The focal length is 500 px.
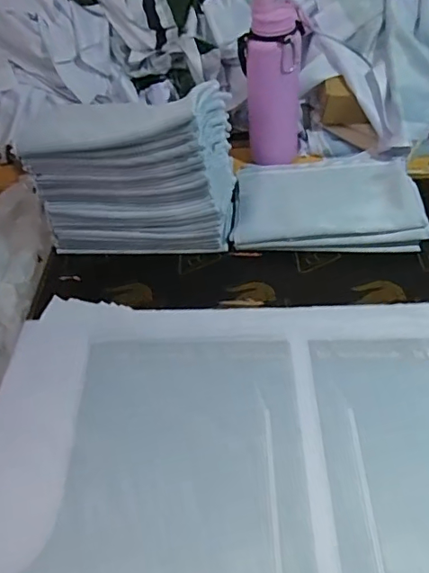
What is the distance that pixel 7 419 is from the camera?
69.1 cm

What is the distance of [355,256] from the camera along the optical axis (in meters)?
0.83

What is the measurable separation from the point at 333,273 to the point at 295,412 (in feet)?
0.84

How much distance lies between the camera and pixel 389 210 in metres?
0.81

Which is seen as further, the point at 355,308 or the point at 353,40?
the point at 353,40

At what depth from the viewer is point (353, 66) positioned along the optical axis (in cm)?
87.3

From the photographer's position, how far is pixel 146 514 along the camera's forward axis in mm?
591

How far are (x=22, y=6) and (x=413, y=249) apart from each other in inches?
32.01

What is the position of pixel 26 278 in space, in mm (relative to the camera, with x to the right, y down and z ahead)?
(-337, -14, 907)

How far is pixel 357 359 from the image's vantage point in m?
0.70

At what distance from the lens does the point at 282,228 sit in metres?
0.83

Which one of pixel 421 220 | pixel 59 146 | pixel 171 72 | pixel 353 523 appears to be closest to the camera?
pixel 353 523

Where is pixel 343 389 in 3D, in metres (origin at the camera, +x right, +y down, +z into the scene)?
(0.173, 0.138, 0.674)

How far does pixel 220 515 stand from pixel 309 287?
1.216 feet

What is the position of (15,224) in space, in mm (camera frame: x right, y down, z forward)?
(-364, -114, 929)

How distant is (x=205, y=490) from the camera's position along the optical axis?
607 mm

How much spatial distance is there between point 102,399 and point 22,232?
411mm

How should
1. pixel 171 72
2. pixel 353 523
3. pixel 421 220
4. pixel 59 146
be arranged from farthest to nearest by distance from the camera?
1. pixel 171 72
2. pixel 421 220
3. pixel 59 146
4. pixel 353 523

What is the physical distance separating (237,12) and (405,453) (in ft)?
2.60

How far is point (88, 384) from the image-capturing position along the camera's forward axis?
691 mm

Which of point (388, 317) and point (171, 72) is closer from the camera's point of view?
point (388, 317)

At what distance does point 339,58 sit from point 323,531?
2.465 ft

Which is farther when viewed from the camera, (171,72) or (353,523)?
(171,72)
